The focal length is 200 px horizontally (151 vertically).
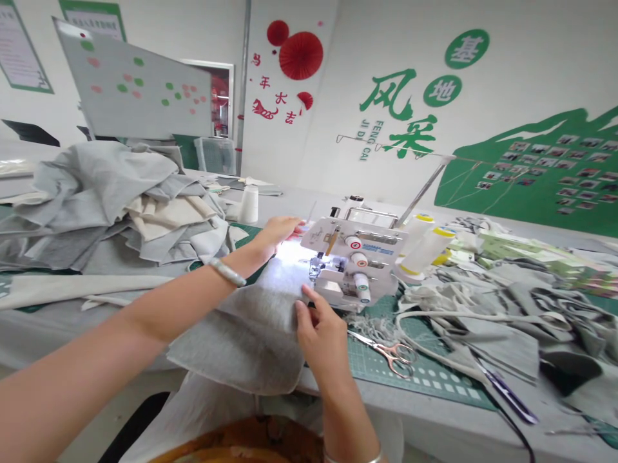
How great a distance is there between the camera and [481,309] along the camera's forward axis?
18.58 inches

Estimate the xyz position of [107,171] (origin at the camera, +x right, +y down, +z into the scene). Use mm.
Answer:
(-396, -155, 351)

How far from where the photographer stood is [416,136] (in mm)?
2733

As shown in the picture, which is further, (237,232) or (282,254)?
(237,232)

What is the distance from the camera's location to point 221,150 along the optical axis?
2.643 metres

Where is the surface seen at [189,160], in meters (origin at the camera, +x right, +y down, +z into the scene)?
(-1.514, -1.191, 2.374)

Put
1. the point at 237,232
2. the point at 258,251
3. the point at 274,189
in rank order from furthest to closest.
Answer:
the point at 274,189 → the point at 237,232 → the point at 258,251

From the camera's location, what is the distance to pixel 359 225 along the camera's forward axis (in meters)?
0.336

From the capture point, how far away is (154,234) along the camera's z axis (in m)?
0.390

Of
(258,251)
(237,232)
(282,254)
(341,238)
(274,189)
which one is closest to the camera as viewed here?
(258,251)

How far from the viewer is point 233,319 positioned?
0.348m

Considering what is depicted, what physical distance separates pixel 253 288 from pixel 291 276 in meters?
0.070

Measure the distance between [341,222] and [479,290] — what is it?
0.514 meters

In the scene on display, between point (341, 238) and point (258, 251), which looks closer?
point (258, 251)

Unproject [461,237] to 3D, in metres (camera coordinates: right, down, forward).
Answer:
(0.643, 0.033, 0.919)

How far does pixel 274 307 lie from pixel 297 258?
0.137 metres

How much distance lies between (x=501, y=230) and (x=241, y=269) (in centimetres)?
137.5

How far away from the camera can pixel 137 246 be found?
0.402 meters

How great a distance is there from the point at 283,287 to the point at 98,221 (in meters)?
0.384

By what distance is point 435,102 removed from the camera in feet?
7.904

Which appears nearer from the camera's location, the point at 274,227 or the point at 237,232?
the point at 274,227

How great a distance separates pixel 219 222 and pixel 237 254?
300mm

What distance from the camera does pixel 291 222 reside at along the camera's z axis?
352mm
